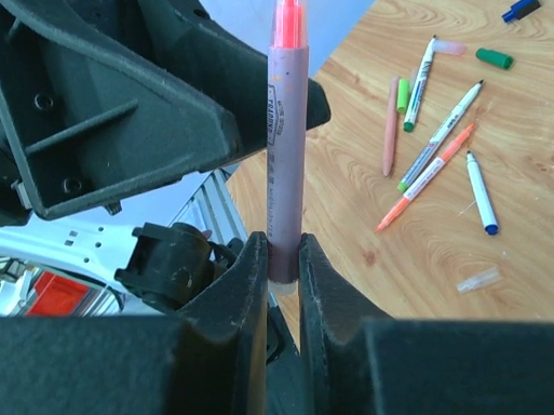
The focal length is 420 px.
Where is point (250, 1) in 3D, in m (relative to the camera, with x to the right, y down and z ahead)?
(-0.041, -0.315, 0.627)

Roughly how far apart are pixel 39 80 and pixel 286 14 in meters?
0.097

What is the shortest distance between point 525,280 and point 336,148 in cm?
28.5

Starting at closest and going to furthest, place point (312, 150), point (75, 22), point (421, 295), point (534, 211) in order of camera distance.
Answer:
point (75, 22)
point (534, 211)
point (421, 295)
point (312, 150)

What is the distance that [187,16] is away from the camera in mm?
161

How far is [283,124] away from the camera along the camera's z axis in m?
0.115

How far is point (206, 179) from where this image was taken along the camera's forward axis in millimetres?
763

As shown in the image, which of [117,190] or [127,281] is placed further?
[127,281]

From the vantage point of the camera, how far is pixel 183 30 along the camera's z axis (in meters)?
0.161

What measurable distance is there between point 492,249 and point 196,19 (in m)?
0.275

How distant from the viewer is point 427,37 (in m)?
0.495

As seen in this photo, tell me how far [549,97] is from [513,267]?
152mm

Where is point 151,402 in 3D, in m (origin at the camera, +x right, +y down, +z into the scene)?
(-0.011, 0.016, 0.036)

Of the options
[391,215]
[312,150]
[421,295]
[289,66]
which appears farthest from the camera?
[312,150]

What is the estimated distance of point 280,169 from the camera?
0.396 ft

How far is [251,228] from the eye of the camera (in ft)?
1.927

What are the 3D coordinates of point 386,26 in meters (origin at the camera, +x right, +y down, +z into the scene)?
(0.153, -0.254, 0.572)

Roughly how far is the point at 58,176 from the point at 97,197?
2.7 centimetres

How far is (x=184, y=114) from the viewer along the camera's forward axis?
4.21 inches

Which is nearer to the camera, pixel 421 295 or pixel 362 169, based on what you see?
pixel 421 295

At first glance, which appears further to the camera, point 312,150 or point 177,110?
point 312,150

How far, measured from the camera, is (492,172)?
13.75 inches

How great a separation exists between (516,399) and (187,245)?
1.365 ft
